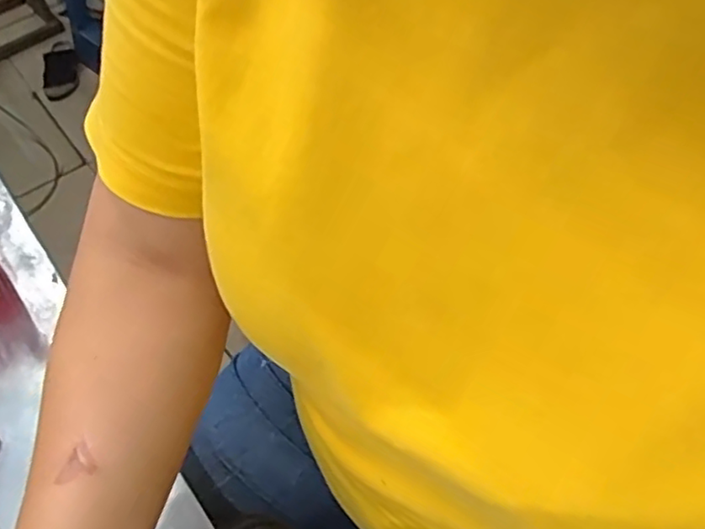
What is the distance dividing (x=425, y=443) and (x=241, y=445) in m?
0.281

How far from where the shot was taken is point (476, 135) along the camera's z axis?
0.640 ft

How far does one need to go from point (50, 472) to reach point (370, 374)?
0.526ft

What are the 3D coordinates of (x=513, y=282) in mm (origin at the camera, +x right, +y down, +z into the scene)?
(44, 5, 196)

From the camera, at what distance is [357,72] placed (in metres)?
0.198

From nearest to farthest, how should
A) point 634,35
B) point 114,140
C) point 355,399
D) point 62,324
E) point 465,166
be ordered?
1. point 634,35
2. point 465,166
3. point 355,399
4. point 114,140
5. point 62,324

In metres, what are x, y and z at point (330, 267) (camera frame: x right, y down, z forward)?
(-0.008, 0.001, 0.215)

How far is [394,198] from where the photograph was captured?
0.672 ft

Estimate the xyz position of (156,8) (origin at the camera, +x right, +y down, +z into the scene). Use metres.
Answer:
(-0.070, -0.090, 0.233)

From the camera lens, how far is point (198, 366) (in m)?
0.317

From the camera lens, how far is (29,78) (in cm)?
197.7

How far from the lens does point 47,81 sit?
193.2 centimetres

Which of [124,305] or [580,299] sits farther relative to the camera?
[124,305]

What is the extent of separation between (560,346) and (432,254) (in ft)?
0.144

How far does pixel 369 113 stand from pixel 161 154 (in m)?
0.103

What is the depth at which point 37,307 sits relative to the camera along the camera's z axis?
0.508 metres

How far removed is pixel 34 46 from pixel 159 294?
80.63 inches

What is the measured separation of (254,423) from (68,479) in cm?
21.6

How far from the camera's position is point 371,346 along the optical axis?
0.218 metres

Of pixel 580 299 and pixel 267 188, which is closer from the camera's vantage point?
pixel 580 299

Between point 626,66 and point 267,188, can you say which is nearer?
point 626,66

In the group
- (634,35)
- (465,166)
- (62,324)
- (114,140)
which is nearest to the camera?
(634,35)

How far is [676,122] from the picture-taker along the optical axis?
0.173 m
